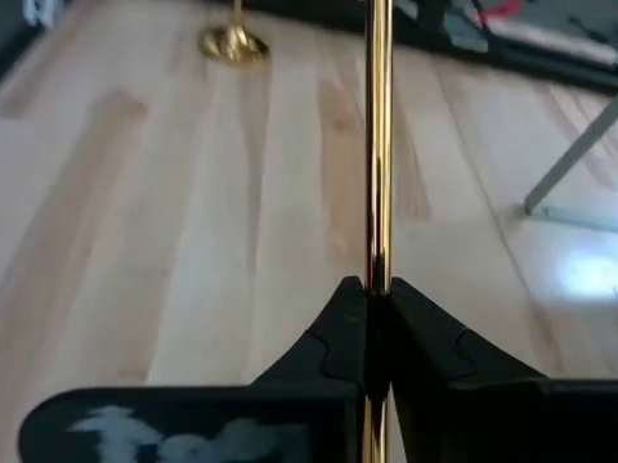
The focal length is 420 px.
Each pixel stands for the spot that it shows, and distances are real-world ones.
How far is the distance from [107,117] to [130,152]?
0.04 metres

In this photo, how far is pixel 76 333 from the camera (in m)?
0.20

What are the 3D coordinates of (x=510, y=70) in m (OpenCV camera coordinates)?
(0.253, -0.203, 0.499)

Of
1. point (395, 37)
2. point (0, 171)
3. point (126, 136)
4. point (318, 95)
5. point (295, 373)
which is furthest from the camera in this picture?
point (395, 37)

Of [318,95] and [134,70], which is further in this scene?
[318,95]

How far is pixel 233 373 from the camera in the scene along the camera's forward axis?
0.21 meters

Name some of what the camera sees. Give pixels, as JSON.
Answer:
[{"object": "shiny gold candle stick holder", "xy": [380, 153]}]

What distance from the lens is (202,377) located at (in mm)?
202

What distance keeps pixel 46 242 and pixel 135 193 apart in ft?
0.18

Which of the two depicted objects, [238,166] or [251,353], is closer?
[251,353]

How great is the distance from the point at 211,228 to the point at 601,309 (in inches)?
10.93

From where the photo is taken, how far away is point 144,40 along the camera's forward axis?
1.217 ft

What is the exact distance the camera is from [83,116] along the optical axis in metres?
0.30

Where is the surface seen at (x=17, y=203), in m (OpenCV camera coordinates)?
(-0.162, -0.015, 0.242)

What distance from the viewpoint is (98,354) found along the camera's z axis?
0.20 metres

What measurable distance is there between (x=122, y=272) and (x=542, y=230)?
0.997ft

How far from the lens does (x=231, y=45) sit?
14.97 inches

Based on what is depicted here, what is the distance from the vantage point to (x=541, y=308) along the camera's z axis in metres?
0.27
